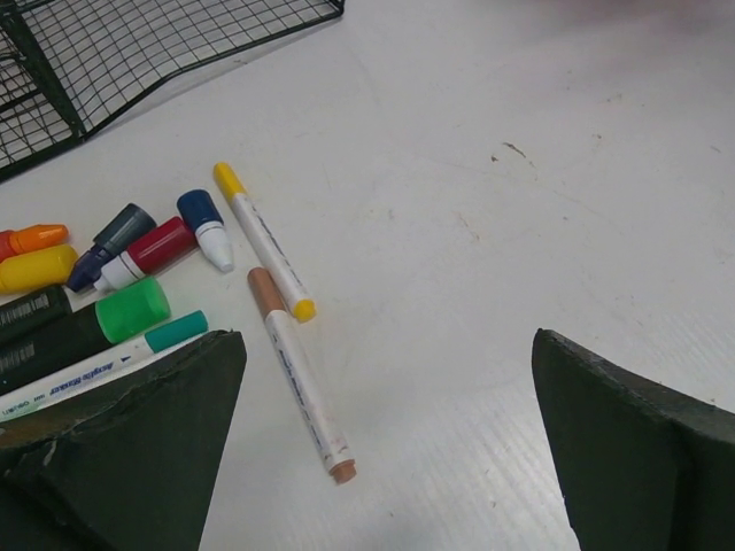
1. How much more forward travel do the fingers need to be level with the yellow cap at (40, 269) in millimetres?
98
2. Compute the distance between the fingertips and the marker at (317, 413). [millimetres]
103
3. Left/right offset of the yellow cap at (40, 269) with respect to the end effector in millimetres? Use signs: + is right.
-194
